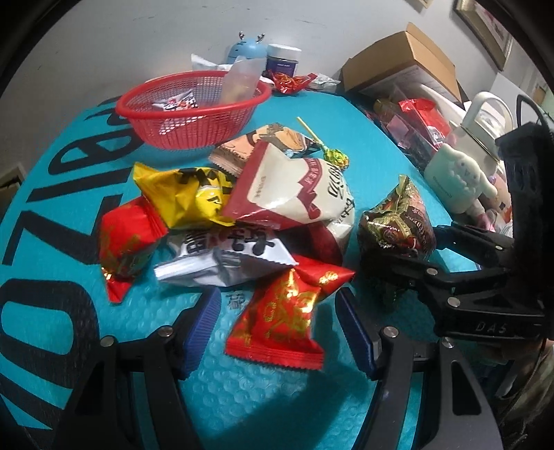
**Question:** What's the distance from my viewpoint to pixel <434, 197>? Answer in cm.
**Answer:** It's roughly 22.7 cm from the lens.

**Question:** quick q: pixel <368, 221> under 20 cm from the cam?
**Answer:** yes

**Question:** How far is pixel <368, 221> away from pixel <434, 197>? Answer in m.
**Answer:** 0.197 m

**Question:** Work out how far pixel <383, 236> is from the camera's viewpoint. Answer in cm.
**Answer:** Estimated at 11.5 cm.

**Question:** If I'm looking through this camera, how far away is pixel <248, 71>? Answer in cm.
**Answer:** 20.0 cm, roughly.

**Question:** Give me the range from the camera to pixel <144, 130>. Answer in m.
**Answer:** Close to 0.155 m.

